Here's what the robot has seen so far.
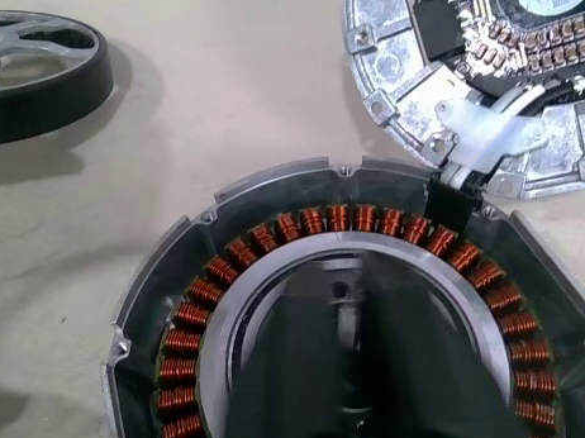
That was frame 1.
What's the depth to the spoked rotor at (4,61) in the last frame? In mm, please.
214 mm

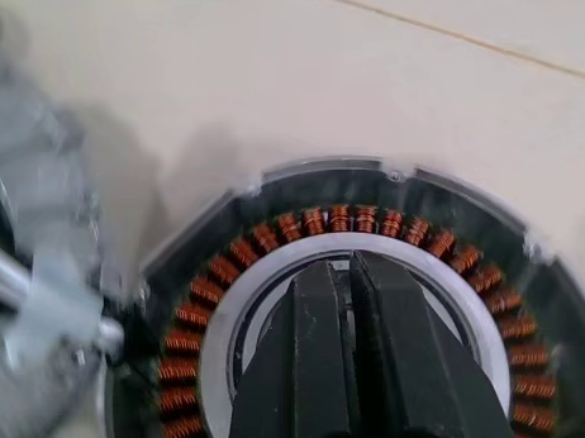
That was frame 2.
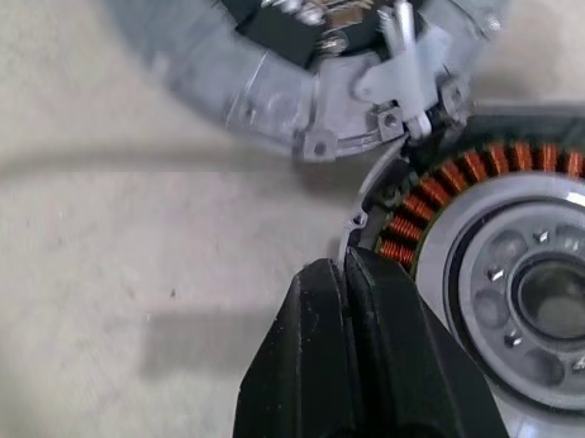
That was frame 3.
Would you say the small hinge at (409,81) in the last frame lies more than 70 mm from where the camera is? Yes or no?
yes

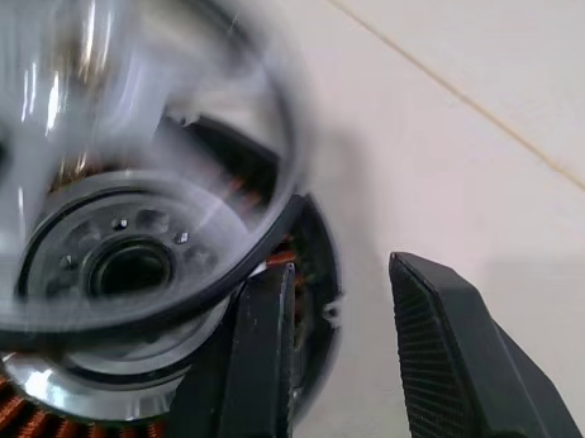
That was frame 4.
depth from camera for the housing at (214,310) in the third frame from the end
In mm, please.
119 mm

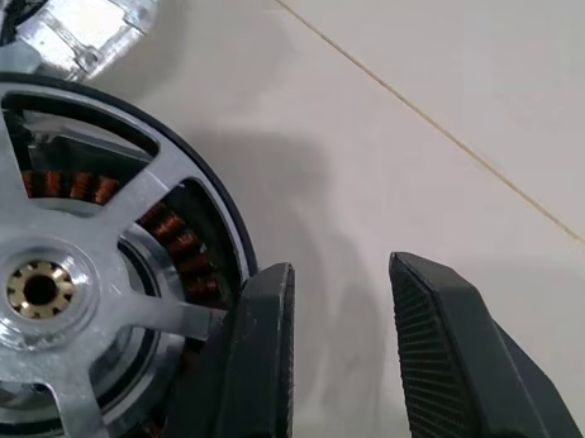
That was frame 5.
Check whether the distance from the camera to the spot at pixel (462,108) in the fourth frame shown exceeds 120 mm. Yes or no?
yes

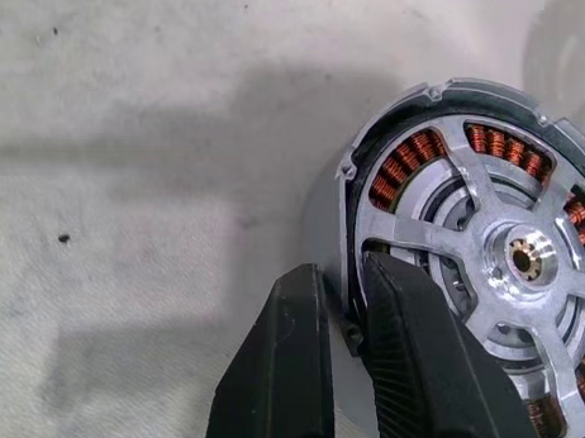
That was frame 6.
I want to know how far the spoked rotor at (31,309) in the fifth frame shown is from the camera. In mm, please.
87 mm

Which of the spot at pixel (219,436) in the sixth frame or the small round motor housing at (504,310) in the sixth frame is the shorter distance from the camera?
the spot at pixel (219,436) in the sixth frame

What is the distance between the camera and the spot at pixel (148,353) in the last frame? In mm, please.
112 mm

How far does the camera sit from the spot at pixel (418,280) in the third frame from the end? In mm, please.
81 mm

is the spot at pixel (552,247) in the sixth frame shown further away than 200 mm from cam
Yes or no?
no

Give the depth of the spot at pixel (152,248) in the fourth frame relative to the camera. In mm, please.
106 mm

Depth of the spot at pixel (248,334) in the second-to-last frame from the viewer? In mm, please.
71 mm

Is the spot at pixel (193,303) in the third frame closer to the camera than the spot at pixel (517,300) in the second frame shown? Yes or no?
no

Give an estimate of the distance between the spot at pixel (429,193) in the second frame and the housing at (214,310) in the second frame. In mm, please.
61 mm

